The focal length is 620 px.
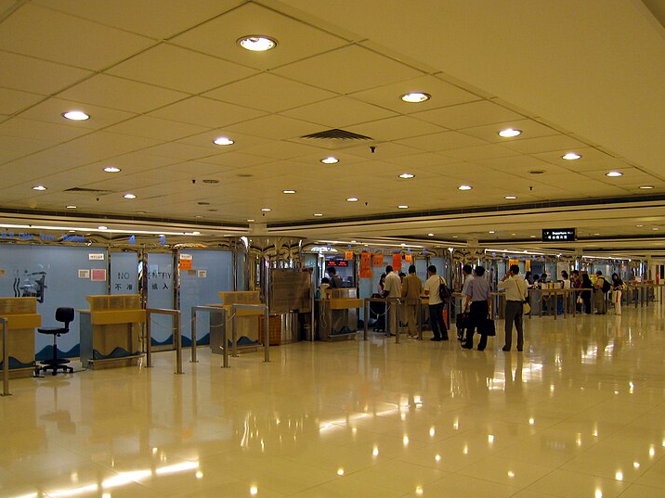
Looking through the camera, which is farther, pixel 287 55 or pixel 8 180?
pixel 8 180

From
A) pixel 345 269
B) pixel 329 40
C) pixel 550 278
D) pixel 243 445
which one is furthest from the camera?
pixel 550 278

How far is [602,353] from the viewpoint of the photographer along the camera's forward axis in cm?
1078

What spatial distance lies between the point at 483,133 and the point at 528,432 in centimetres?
272

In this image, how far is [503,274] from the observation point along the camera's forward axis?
25436mm

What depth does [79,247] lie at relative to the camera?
12.5 m

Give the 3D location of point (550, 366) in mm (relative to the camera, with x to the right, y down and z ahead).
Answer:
(3316, 1796, 9357)

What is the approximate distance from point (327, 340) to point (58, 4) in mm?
11261

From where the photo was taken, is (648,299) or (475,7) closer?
(475,7)

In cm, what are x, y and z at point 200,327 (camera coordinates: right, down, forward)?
(-313, 187, 1469)

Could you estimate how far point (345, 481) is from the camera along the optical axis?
4.35 meters

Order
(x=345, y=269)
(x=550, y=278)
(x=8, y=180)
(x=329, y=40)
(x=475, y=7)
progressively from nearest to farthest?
1. (x=475, y=7)
2. (x=329, y=40)
3. (x=8, y=180)
4. (x=345, y=269)
5. (x=550, y=278)

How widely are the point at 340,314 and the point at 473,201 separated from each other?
4702 mm

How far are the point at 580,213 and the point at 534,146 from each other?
4575 millimetres

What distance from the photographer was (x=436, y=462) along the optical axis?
475 centimetres

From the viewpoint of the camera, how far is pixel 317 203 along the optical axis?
10.3m

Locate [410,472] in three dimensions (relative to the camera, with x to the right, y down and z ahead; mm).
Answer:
(577, 1646, 4524)

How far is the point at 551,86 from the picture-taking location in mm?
3111

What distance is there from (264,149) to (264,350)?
6.26 meters

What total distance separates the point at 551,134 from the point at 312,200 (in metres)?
5.24

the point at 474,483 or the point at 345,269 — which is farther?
the point at 345,269

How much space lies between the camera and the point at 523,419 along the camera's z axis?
6069 mm

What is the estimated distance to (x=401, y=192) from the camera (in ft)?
29.4
